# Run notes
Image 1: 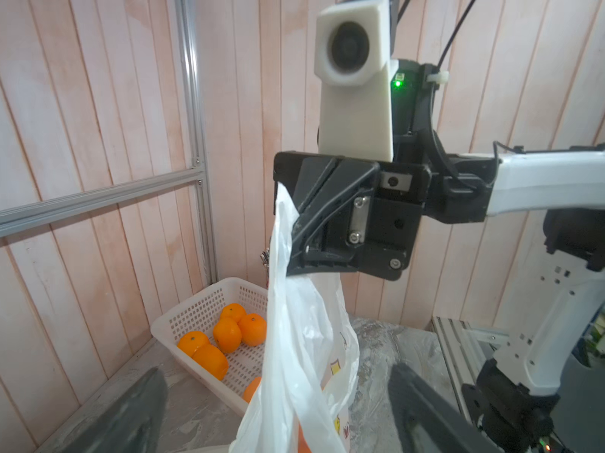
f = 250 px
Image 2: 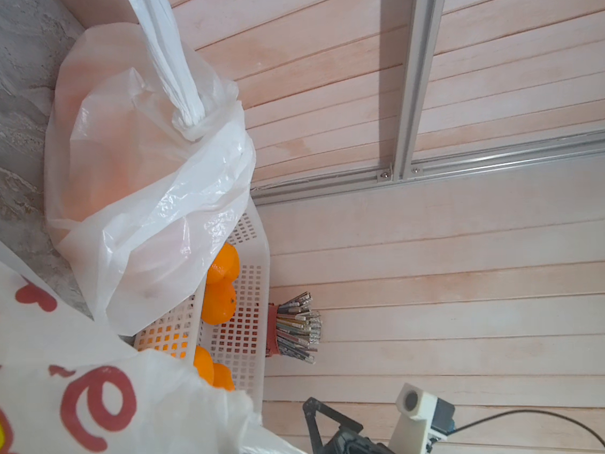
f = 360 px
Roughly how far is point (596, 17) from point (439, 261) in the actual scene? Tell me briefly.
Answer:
approx 39.6cm
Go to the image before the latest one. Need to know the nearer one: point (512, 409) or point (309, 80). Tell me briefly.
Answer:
The nearer one is point (512, 409).
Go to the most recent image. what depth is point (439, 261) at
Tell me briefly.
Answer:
Close to 78.4cm.
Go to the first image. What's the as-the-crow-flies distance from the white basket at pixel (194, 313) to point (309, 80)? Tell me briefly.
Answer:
It comes to 62.3cm.
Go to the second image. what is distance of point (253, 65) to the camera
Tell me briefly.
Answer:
Its depth is about 53.2cm.
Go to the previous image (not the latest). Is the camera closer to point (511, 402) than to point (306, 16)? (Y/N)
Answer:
Y
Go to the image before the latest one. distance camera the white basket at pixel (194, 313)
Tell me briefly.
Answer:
The depth is 60.3cm.
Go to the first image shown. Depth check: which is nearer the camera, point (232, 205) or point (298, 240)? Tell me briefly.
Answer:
I'd say point (298, 240).
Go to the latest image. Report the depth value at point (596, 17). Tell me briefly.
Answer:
55.7cm.
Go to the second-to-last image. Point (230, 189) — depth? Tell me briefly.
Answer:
It's about 78.7cm away.
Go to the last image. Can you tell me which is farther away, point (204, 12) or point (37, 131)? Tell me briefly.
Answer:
The farther one is point (204, 12).
